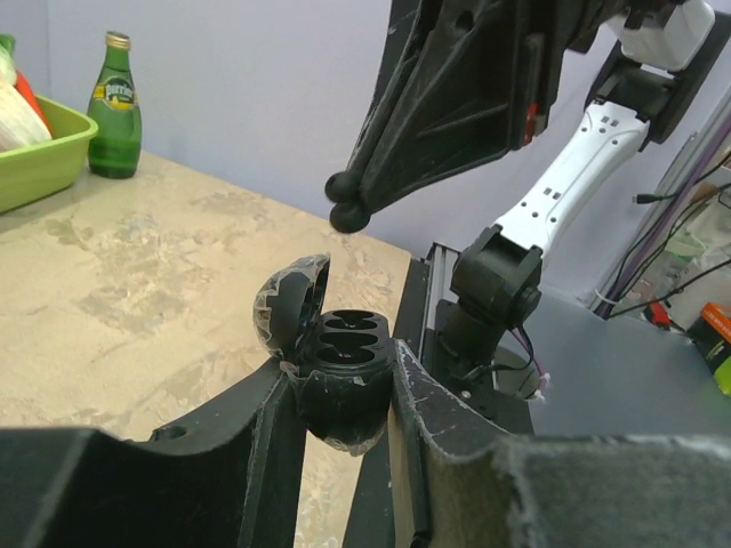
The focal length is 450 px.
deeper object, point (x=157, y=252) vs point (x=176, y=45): point (x=176, y=45)
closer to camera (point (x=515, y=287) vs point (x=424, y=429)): point (x=424, y=429)
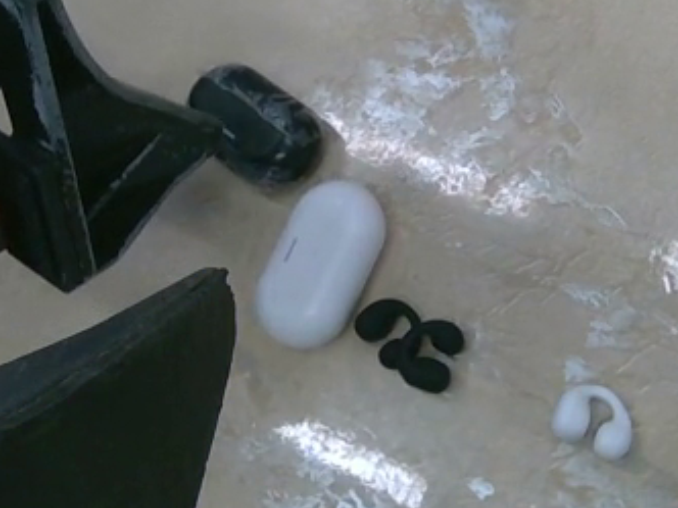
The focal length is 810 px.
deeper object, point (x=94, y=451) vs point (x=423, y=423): point (x=423, y=423)
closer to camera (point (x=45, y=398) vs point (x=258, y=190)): point (x=45, y=398)
